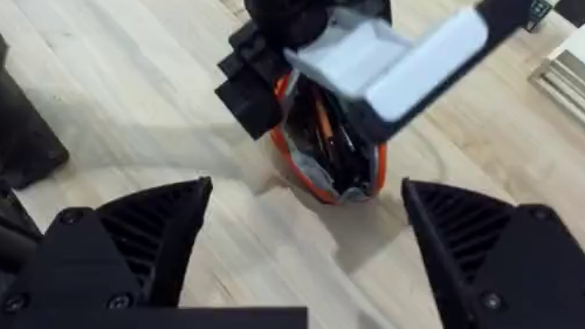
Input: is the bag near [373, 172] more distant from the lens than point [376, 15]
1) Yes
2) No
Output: 1
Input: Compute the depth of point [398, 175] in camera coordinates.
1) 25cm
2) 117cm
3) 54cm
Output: 3
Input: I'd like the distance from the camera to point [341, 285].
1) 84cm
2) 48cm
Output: 2
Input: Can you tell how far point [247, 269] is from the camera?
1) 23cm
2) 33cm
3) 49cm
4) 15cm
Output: 3
